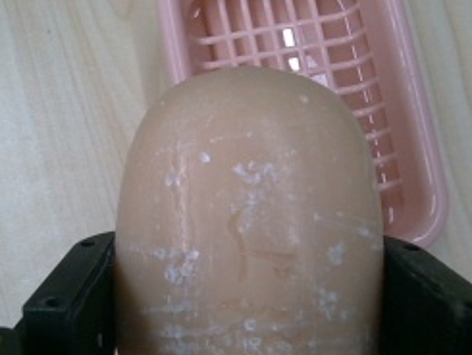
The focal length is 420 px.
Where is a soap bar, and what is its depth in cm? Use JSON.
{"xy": [249, 244], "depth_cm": 6.8}
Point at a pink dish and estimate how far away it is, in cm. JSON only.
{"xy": [336, 41], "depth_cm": 16.1}
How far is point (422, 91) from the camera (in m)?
0.145
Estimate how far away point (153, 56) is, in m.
0.177
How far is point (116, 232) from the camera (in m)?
0.081
